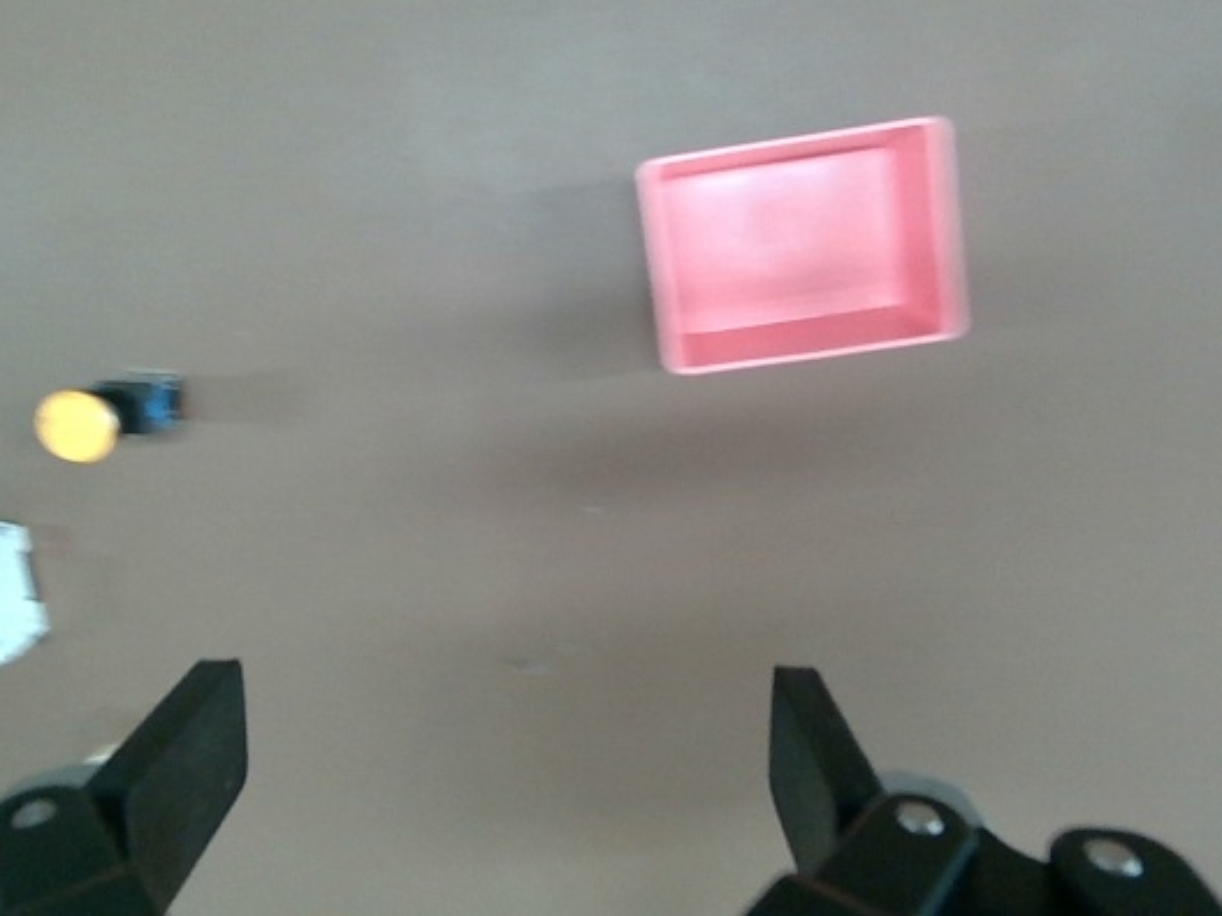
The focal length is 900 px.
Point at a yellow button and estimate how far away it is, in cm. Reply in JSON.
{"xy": [77, 427], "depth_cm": 46.8}
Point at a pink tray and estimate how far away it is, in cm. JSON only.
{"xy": [815, 244], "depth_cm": 50.5}
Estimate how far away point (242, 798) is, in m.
0.593
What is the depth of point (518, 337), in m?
0.526
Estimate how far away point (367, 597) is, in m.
0.561
